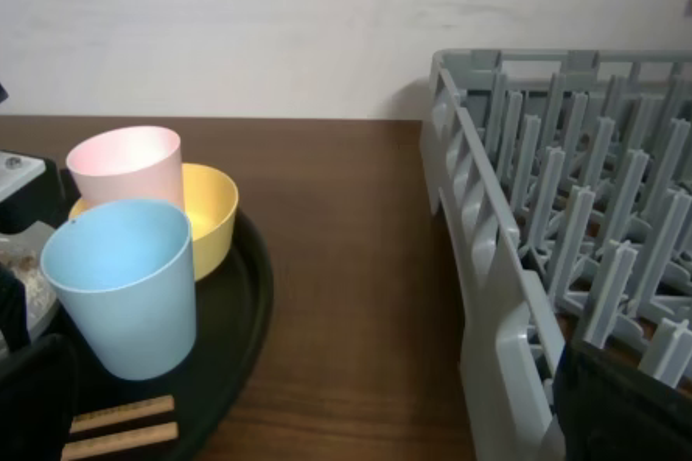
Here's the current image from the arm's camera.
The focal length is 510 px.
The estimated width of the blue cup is 6.5 centimetres.
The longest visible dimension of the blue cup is 10.0 centimetres.
